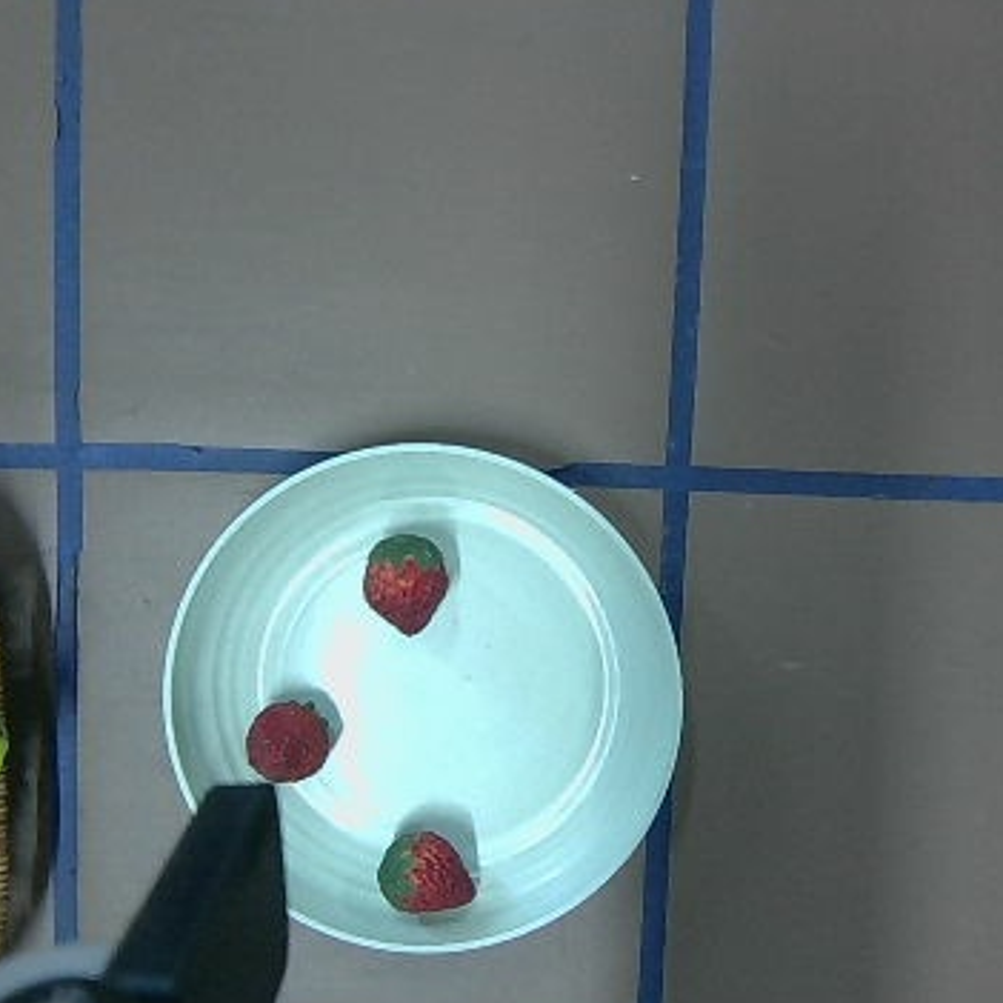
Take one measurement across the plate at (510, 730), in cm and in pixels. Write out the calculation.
Real span ≈ 19.6 cm
Edge pixels: (252, 504), (601, 882)
Apparent span = √((601 − 252)² + (882 − 504)²) = 514 px
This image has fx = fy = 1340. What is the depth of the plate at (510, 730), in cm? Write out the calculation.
Depth = focal length × real span / apparent span = 1340 × 19.6 / 514 = 51.1 cm
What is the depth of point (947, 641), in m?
0.53
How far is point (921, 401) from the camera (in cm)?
51.9
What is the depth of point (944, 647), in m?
0.53
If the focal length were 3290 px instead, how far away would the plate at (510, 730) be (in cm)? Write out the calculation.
Depth = focal length × real span / apparent span = 3290 × 19.6 / 514 = 125.5 cm
